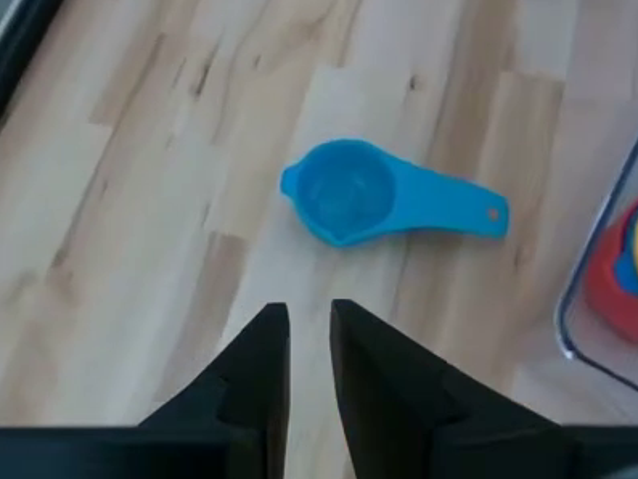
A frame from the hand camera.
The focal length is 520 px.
Estimate the true distance between the point at (548,114) and the point at (294,167). In cm, please. No need to be exact. -> 19
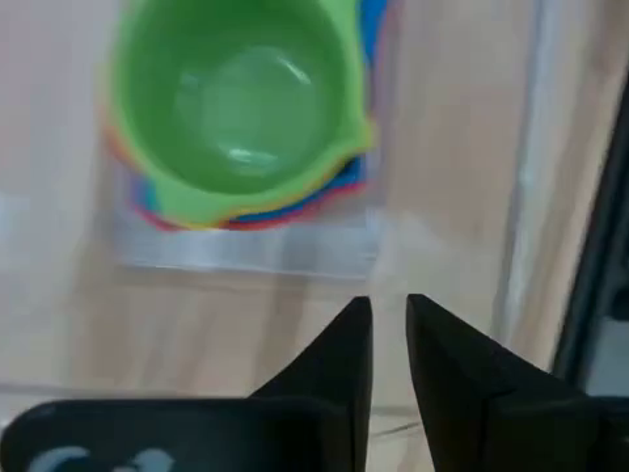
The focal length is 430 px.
Estimate the true distance between the point at (469,278) and the point at (347,386). In cm, please. No need to be exact. -> 16
